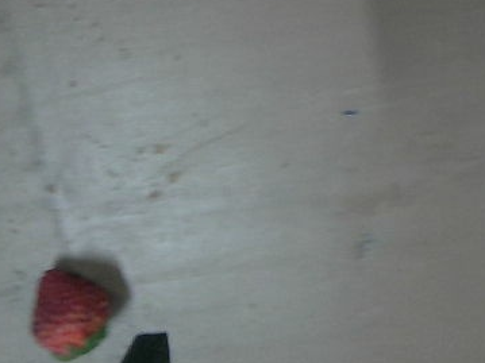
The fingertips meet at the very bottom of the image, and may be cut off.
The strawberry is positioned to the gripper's left.
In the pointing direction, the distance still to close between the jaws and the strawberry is 0.106 m.
